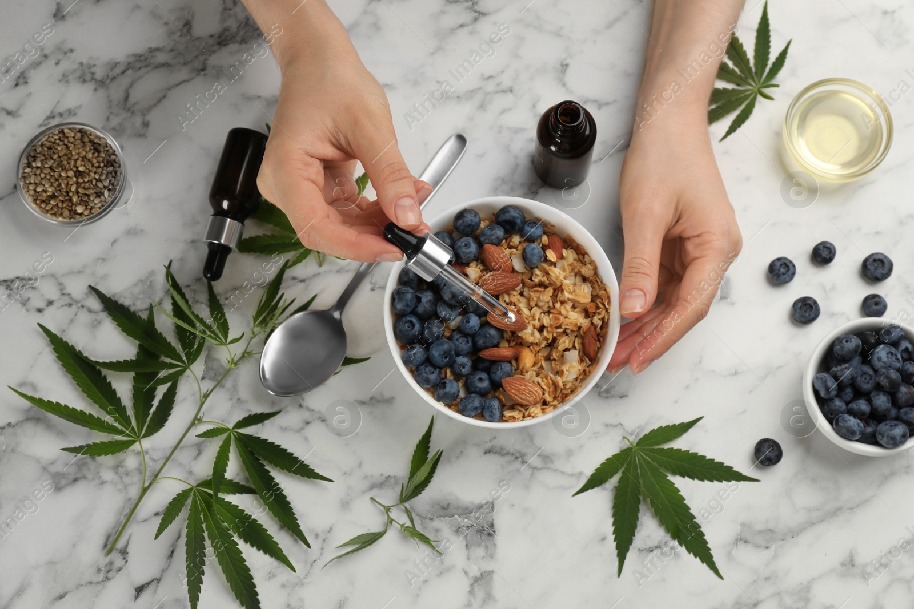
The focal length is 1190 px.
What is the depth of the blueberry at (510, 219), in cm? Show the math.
Endpoints: (495, 219), (525, 219)
Actual size ≈ 2.0 cm
Size in the image = 525 − 495 = 30 px
Depth = focal length × actual size / size in the image = 1190 × 2.0 / 30 = 79.3 cm
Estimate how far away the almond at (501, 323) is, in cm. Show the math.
Endpoints: (486, 317), (527, 323)
Actual size ≈ 2.6 cm
Size in the image = √((527 − 486)² + (323 − 317)²) = 41 px
Depth = focal length × actual size / size in the image = 1190 × 2.6 / 41 = 75.5 cm
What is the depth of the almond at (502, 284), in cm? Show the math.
Endpoints: (481, 287), (518, 274)
Actual size ≈ 2.5 cm
Size in the image = √((518 − 481)² + (287 − 274)²) = 39 px
Depth = focal length × actual size / size in the image = 1190 × 2.5 / 39 = 76.3 cm
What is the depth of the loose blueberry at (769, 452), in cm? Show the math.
Endpoints: (768, 438), (768, 466)
Actual size ≈ 1.9 cm
Size in the image = 466 − 438 = 28 px
Depth = focal length × actual size / size in the image = 1190 × 1.9 / 28 = 80.8 cm
